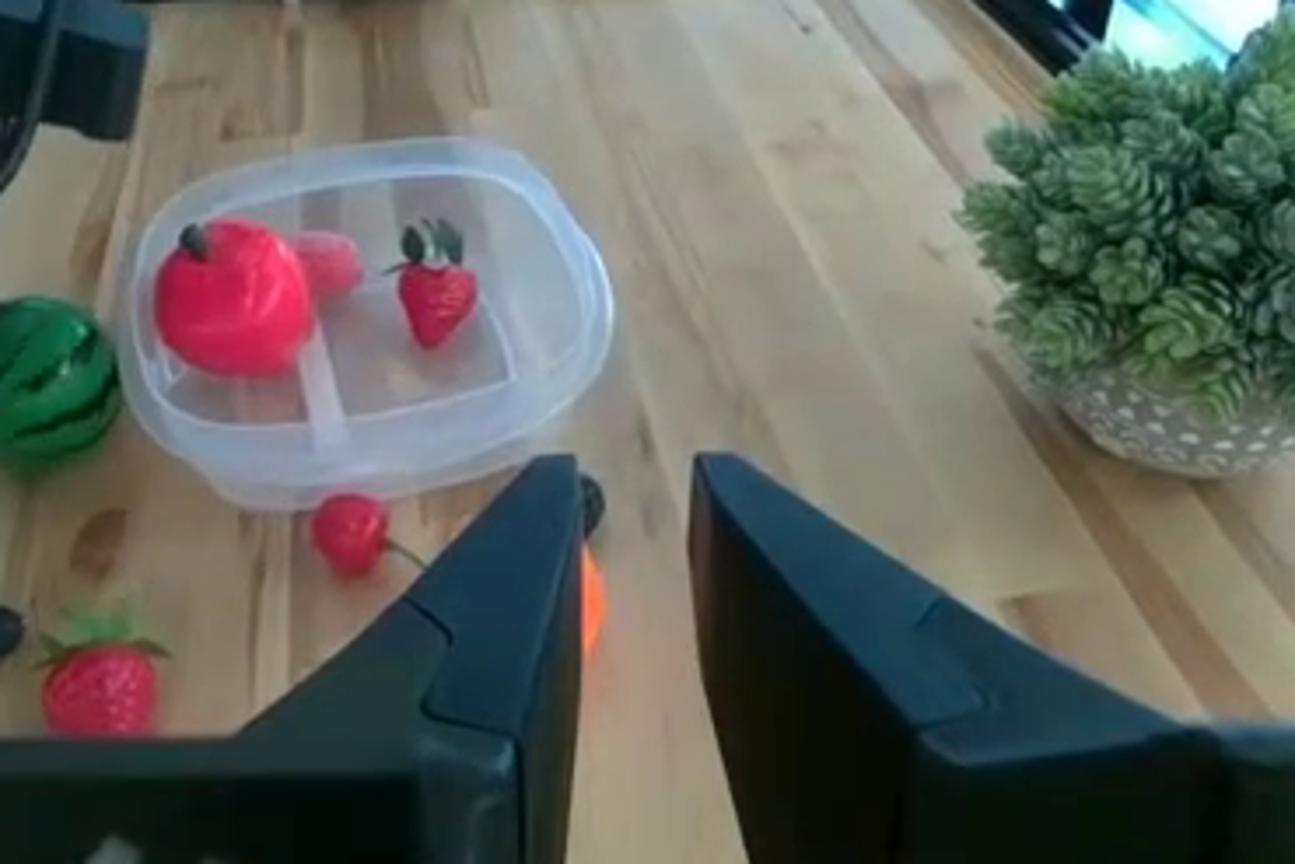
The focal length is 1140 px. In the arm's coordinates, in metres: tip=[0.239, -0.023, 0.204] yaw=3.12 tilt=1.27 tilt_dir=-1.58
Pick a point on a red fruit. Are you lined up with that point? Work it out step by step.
Red fruit: pixel (232, 299)
Going straight down, the gripper lands: below the picture
Offset right in the picture ≈ -0.125 m
Offset up in the picture ≈ 0.249 m
Picture right, in the arm's axes = (cos(yaw), sin(yaw)) = (cos(3.12), sin(3.12)) = (-1.000, 0.022)
Picture up, in the arm's axes = (-sin(yaw), cos(yaw)) = (-0.022, -1.000)
Move = offset right × picture right + offset up × picture up = -0.125 × (-1.000, 0.022) + 0.249 × (-0.022, -1.000) = (0.120, -0.252) m
New position = tip + move = (0.239, -0.023) + (0.120, -0.252) = (0.359, -0.275) m
Length of the move = √(0.120² + (-0.252)²) = 0.279 m
Lined up (within 0.02 m)? 0.279 ≥ 0.02, so no
